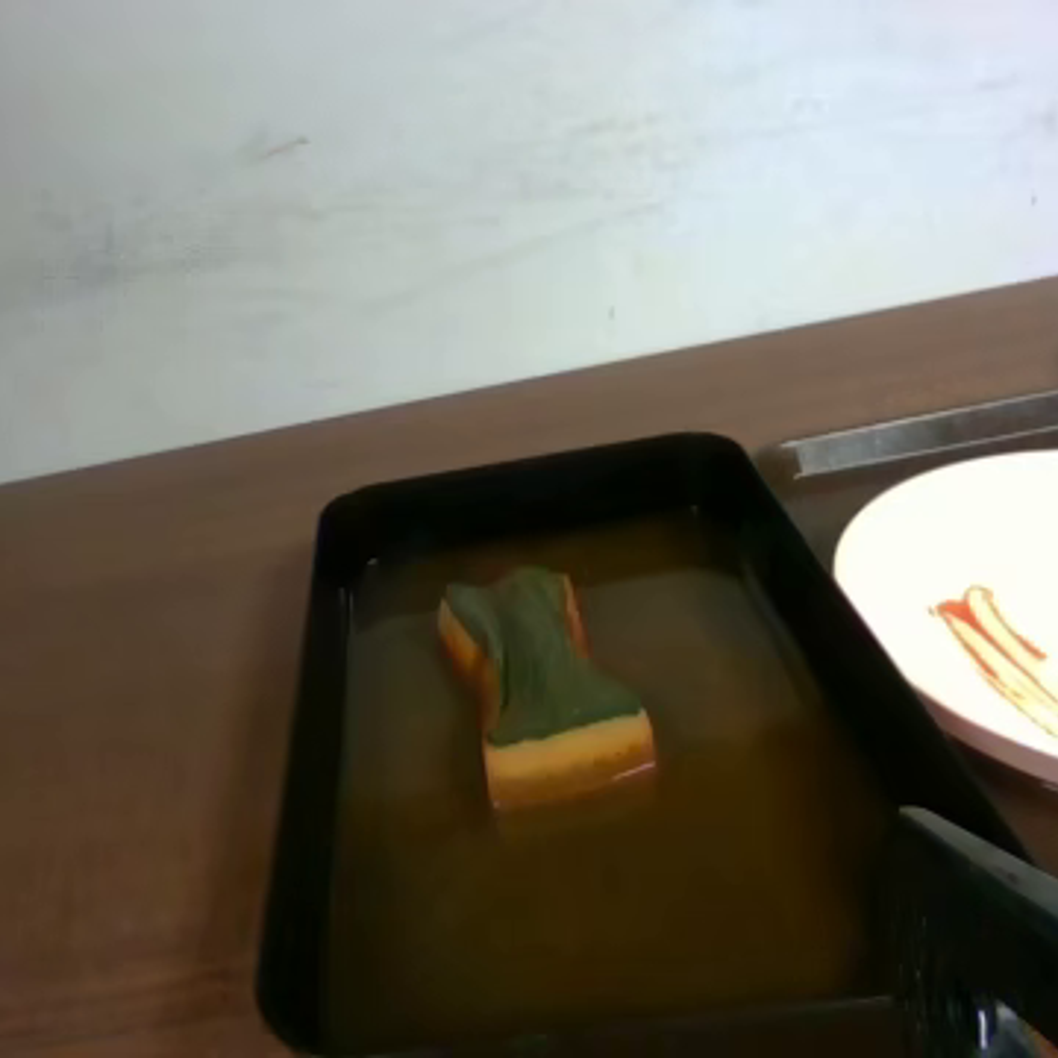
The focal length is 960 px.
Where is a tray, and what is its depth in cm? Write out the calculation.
Pixel: (656, 924)
Opposite edges: (291, 746), (943, 742)
Apparent size = sqrt((943 - 291)**2 + (746 - 742)**2) = 652 px
Actual size ~ 20.0 cm
Distance = focal length * actual size / apparent size = 960 * 20.0 / 652 = 29.4 cm
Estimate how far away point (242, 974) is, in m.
0.284
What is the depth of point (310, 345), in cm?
61.3
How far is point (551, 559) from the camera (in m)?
0.434
